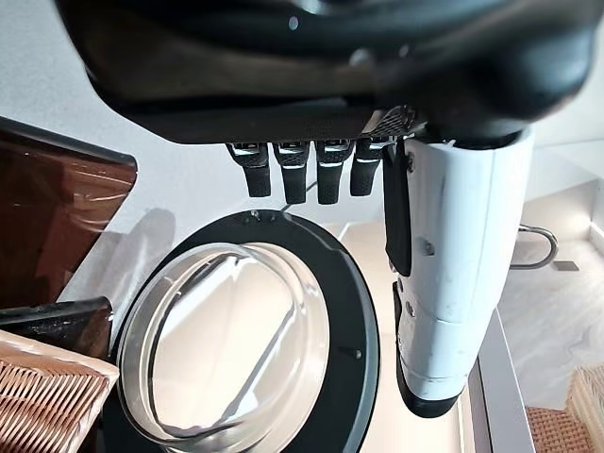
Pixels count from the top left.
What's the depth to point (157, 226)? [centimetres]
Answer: 73.3
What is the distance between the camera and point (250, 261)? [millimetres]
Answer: 386
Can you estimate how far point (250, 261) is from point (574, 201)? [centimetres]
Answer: 150.7
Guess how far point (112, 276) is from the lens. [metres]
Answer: 0.644
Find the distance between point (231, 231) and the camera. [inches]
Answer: 19.4
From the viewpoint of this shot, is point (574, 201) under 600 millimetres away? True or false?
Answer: False.
